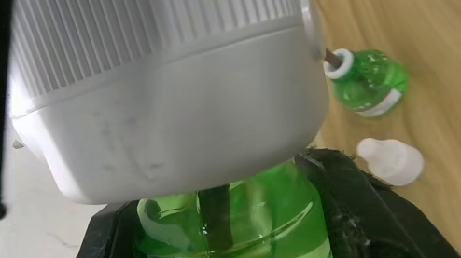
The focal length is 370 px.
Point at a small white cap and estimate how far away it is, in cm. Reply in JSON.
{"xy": [394, 161], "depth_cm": 27.4}
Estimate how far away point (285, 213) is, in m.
0.071
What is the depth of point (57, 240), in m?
0.284
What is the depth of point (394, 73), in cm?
30.8
